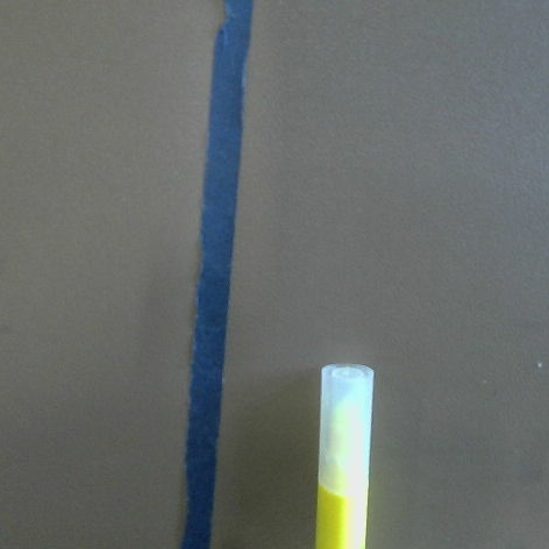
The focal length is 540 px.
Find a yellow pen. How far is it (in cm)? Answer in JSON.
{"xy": [344, 383], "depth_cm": 16.3}
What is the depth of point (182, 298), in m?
0.165
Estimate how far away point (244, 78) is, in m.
0.156
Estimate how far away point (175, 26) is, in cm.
15.4
